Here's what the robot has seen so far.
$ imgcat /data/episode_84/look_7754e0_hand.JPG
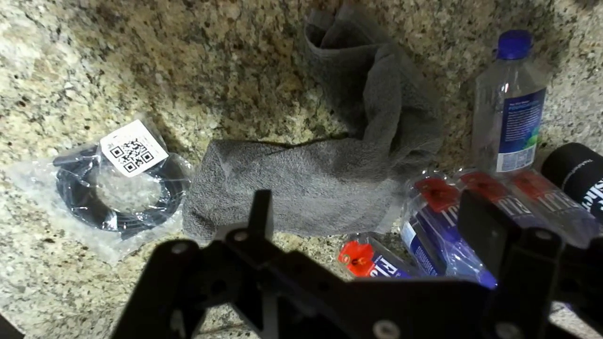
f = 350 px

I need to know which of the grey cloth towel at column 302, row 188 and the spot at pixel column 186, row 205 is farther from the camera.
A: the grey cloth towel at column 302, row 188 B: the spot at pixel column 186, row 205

B

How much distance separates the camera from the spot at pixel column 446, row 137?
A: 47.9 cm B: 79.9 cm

A

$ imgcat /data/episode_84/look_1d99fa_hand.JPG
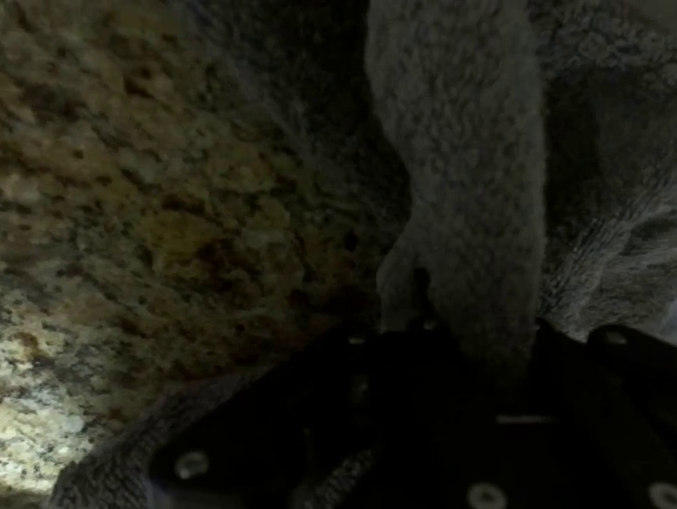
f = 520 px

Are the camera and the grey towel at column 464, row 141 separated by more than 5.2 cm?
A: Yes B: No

A

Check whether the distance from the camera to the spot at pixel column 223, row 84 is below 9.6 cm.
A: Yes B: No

B

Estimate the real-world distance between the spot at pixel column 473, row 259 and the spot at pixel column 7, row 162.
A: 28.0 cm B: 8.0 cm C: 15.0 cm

C

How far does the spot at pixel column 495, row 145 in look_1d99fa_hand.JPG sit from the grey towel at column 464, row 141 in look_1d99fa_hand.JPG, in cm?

0.6 cm

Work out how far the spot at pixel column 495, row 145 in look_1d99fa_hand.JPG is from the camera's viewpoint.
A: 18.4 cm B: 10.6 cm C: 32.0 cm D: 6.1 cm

B

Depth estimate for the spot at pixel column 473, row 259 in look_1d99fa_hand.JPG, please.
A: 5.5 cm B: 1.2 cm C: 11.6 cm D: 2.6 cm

C

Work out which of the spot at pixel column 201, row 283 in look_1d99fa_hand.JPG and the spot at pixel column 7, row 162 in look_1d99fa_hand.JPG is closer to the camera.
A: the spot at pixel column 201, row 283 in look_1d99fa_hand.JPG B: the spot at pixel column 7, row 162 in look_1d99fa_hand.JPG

B

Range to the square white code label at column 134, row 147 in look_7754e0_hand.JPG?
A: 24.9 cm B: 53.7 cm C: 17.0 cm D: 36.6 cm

D

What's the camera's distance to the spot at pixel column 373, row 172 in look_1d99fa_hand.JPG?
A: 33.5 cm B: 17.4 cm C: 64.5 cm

B

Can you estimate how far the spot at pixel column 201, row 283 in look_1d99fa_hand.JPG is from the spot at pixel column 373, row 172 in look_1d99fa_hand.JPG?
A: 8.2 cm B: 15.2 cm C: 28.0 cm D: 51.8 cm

A

